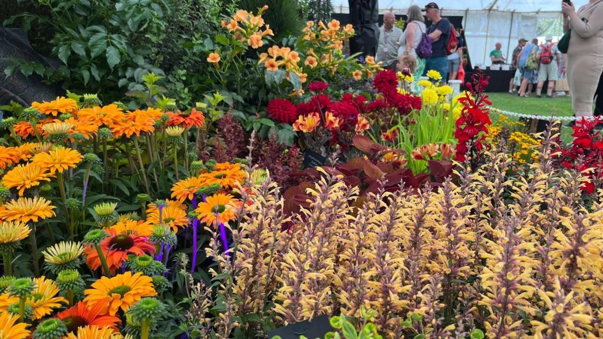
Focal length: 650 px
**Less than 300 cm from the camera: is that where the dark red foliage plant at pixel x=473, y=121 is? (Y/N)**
N

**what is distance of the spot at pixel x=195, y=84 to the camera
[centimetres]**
Around 564 cm

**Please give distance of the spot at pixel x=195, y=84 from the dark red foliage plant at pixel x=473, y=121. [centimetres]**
Around 243 cm

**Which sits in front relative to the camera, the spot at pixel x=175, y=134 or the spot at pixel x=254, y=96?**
The spot at pixel x=175, y=134

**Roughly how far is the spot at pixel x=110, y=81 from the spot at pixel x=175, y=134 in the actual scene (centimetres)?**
Around 150 cm

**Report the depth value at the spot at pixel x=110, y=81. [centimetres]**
Around 549 cm

